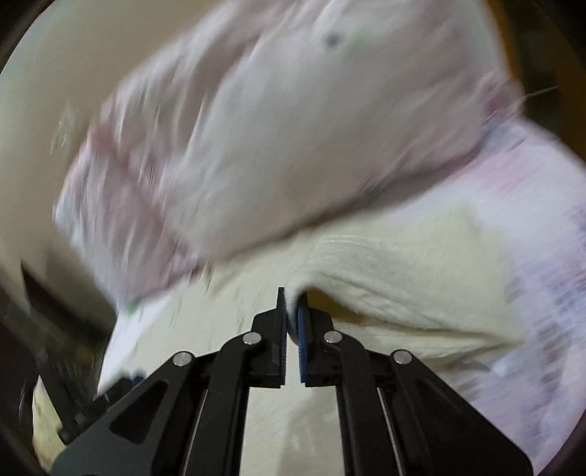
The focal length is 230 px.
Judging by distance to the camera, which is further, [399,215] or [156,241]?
[156,241]

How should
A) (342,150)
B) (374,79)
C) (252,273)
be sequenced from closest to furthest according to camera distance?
(374,79)
(342,150)
(252,273)

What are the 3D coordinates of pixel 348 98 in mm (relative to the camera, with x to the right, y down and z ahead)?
(55, -138, 186)

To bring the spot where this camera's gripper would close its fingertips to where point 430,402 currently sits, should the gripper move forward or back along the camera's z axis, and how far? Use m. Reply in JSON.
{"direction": "back", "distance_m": 0.083}

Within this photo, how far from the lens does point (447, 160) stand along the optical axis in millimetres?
252

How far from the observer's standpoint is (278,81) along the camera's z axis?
0.190m

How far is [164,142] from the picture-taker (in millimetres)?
270

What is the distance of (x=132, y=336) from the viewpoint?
1.510 ft

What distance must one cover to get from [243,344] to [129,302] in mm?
633

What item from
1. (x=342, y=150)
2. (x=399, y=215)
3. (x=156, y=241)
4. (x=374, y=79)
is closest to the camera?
(x=374, y=79)

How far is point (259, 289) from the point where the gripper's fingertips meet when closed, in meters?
0.182

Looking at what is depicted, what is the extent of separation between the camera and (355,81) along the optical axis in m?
0.173

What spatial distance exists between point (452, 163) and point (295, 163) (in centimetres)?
23.5

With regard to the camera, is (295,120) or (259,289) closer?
(295,120)

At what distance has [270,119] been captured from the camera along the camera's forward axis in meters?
0.214

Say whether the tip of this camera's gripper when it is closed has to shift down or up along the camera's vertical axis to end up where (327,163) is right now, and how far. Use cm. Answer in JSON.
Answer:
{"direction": "up", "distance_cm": 12.1}

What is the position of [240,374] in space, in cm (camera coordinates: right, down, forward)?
(-1.6, 4.1, 6.0)

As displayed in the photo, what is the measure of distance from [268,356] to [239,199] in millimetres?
237

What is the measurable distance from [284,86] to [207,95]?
9.8 cm

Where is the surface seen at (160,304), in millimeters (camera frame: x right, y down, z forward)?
(-309, 150, 457)

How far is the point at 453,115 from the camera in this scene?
19.4cm

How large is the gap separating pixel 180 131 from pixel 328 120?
0.195m

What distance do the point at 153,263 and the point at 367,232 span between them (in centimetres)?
41.0

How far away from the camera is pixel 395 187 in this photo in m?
0.300

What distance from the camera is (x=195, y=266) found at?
16.86 inches

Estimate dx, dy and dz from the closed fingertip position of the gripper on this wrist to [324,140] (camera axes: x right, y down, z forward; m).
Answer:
(0.033, -0.141, 0.090)

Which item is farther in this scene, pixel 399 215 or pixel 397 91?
pixel 399 215
